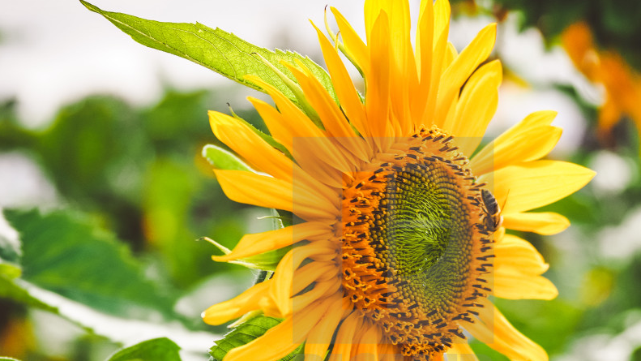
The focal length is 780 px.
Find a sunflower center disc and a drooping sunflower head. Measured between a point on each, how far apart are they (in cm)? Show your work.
Sunflower center disc: at (416, 244), depth ≈ 22.6 cm
Drooping sunflower head: at (394, 234), depth ≈ 22.4 cm
Offset across the image ≈ 0.7 cm
Depth offset = 22.6 - 22.4 = 0.2 cm
Total distance = sqrt(offset across the image^2 + depth offset^2) = sqrt(0.7^2 + 0.2^2) = 0.7 cm
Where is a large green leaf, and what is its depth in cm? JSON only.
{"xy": [83, 281], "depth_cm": 28.4}
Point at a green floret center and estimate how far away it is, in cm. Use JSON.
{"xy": [425, 238], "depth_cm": 22.8}
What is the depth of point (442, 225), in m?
0.23
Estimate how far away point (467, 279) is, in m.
0.23
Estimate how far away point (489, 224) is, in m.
0.22
